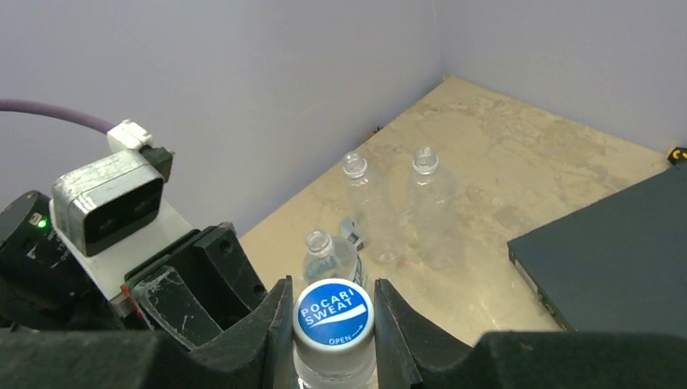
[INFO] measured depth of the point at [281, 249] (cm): 75
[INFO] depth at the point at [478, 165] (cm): 73
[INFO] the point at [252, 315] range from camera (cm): 10
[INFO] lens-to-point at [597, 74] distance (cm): 64
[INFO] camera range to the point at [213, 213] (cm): 78
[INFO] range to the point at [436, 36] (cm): 88
